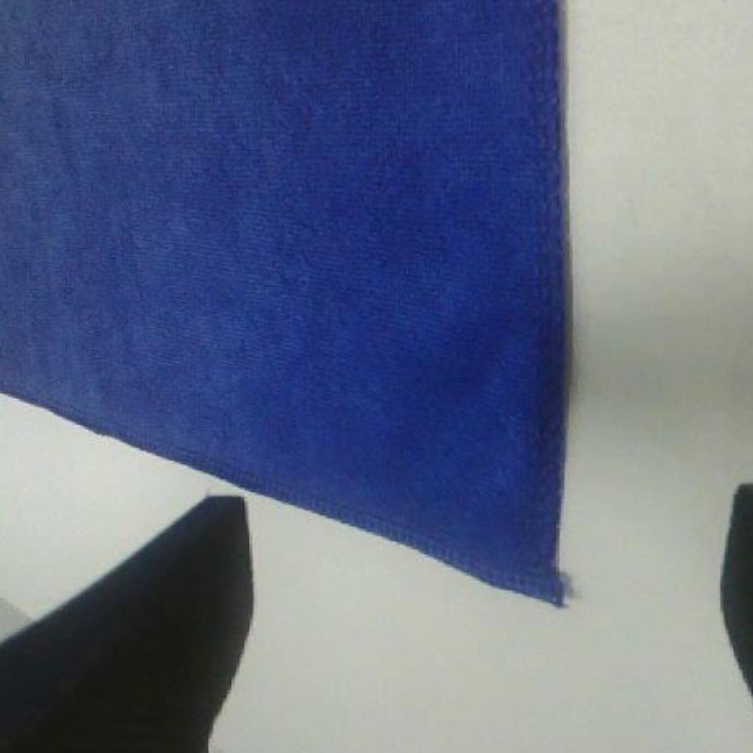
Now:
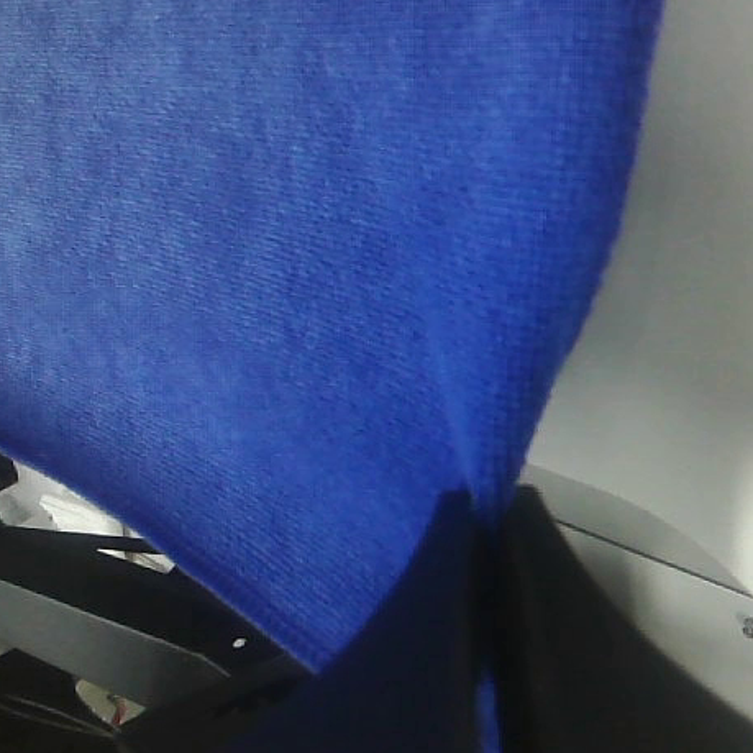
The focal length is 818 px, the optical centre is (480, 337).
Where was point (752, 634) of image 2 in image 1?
out of view
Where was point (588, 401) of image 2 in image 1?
out of view
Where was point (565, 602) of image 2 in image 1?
on the gripper
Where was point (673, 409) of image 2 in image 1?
out of view
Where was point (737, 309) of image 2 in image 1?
out of view
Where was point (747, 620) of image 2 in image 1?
out of view
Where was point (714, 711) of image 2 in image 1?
on the gripper
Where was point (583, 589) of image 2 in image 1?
on the gripper
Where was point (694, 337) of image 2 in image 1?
out of view
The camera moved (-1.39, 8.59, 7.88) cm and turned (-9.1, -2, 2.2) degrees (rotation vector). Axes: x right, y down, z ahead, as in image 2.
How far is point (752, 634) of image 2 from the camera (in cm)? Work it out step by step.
In image 1: out of view, so can't triangulate
Depth ≈ 14.4 cm
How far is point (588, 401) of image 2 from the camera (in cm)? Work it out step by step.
In image 1: out of view, so can't triangulate
Depth ≈ 13.9 cm
